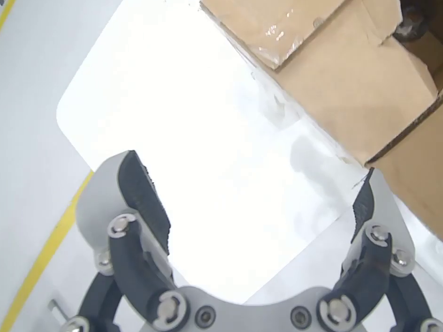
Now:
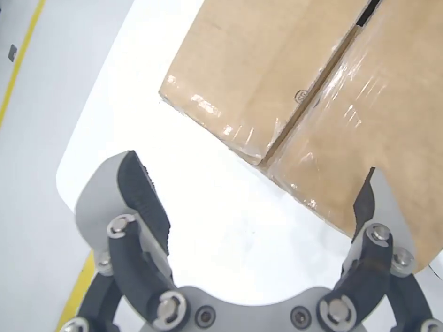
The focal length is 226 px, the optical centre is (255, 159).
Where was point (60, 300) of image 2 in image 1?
[31, 255]
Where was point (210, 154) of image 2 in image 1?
[220, 96]
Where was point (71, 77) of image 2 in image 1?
[65, 26]
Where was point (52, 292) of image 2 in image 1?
[23, 246]
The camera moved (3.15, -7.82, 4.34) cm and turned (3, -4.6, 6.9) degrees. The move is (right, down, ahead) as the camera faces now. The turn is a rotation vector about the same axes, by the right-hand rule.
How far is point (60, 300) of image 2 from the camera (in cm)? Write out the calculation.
In image 1: (31, 255)
Lens distortion: too large to triangulate
Depth ≈ 143.1 cm
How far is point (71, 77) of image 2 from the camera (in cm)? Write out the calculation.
In image 1: (65, 26)
Lens distortion: too large to triangulate
Depth ≈ 134.0 cm
